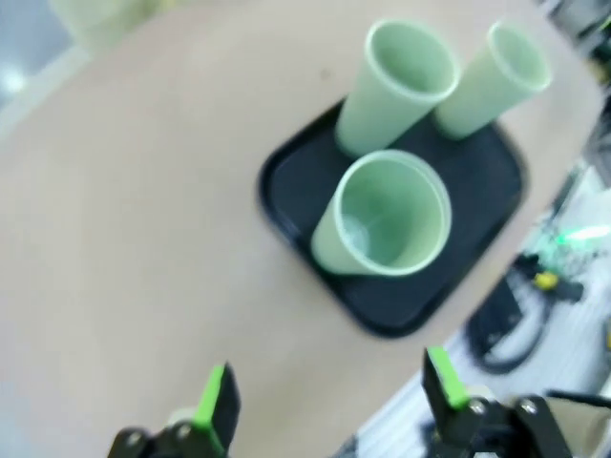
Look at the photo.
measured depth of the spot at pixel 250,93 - 39.6 centimetres.
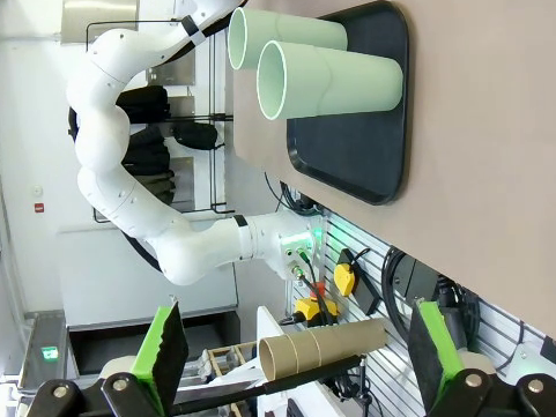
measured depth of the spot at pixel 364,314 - 87.2 centimetres.
